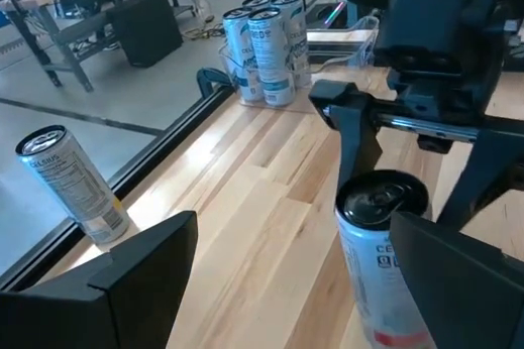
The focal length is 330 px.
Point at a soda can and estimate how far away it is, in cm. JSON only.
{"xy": [270, 42], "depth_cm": 52.2}
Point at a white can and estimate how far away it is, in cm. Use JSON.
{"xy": [242, 66], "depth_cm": 58.4}
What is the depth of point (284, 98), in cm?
58.7
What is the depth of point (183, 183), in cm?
49.2
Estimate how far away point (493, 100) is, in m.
0.491
